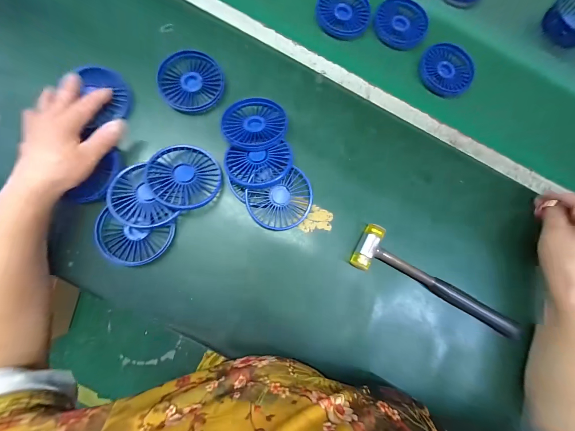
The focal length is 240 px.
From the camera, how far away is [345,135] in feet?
1.137

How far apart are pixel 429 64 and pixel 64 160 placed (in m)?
0.508

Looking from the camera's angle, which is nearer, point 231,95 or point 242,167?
point 242,167

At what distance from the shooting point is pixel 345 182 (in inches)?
13.87

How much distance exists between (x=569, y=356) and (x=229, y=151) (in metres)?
0.485

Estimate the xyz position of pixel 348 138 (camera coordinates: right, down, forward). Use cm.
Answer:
(8.8, -11.1, 34.8)

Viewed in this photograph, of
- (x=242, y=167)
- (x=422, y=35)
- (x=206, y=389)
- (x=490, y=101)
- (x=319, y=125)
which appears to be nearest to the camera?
(x=206, y=389)

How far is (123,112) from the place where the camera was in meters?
0.322

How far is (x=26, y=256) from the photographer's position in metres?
0.252

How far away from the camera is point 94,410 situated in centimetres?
20.2

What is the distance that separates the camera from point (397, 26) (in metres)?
0.389

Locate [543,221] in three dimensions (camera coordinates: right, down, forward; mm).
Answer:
(345, 8, 326)

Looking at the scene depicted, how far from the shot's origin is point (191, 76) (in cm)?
33.8

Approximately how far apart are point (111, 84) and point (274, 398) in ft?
1.375

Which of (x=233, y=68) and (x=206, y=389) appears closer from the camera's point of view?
(x=206, y=389)

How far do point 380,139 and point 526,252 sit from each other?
0.823 ft

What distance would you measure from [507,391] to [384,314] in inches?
7.36

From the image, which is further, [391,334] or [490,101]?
[490,101]

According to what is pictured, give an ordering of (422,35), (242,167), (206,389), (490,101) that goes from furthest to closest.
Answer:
1. (490,101)
2. (422,35)
3. (242,167)
4. (206,389)

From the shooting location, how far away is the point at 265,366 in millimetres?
255

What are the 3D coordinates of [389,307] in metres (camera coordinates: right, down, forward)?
(0.143, 0.129, 0.337)

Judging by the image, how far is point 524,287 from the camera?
0.333 metres

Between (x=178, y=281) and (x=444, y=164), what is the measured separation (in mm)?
407
